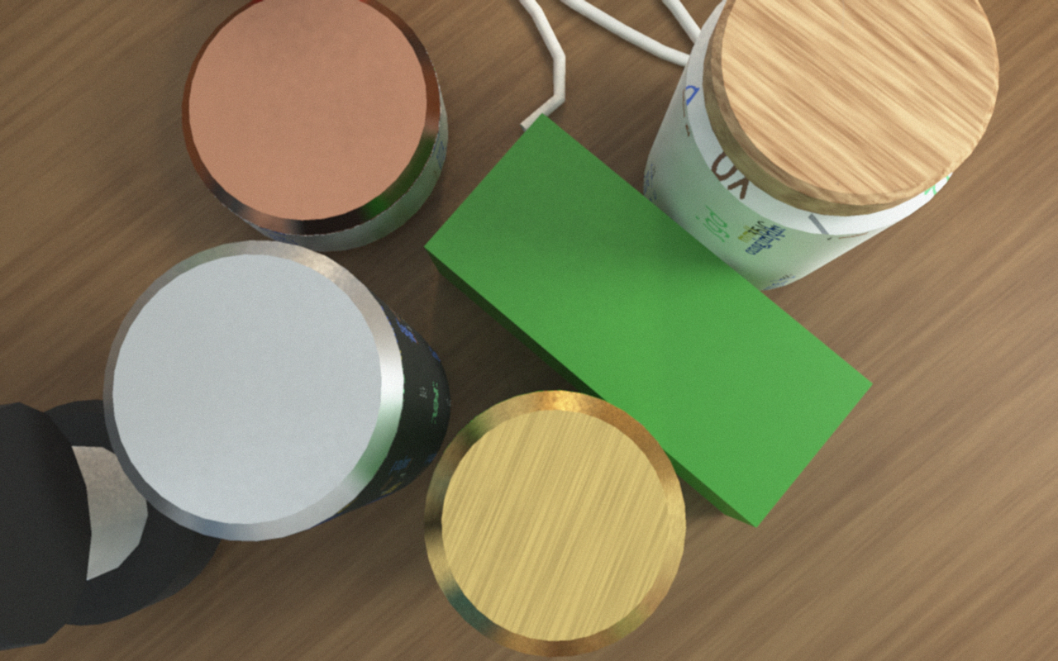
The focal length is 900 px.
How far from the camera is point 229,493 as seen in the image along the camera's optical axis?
191 mm

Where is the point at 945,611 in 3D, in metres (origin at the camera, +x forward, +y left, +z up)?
(0.306, -0.141, -0.095)

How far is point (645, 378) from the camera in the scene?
0.889 feet

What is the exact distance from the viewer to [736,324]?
0.895 feet

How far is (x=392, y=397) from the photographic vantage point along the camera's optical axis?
0.640ft

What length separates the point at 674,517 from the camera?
17.9 centimetres

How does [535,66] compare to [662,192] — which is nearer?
[662,192]

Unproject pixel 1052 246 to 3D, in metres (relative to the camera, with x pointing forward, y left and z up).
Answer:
(0.320, -0.186, 0.030)

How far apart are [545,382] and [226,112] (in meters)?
0.138

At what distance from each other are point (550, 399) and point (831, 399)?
12.3 cm

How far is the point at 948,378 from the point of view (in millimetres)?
315

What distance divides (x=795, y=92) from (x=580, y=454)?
9.9cm

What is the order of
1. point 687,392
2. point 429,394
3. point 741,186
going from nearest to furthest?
point 741,186, point 429,394, point 687,392

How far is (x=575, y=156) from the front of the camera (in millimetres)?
279

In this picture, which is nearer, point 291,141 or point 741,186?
point 741,186

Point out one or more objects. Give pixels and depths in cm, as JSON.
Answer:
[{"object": "can", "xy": [555, 524], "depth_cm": 17.8}]

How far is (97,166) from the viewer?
1.067 feet
